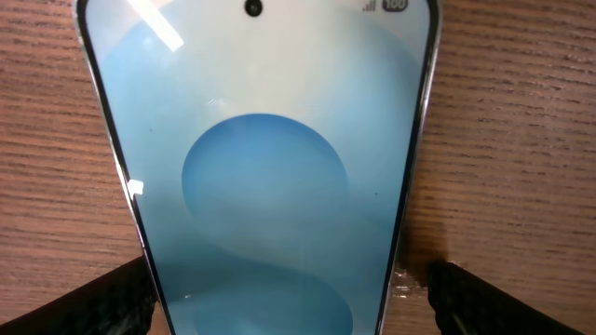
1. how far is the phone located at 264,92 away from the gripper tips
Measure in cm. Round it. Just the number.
6
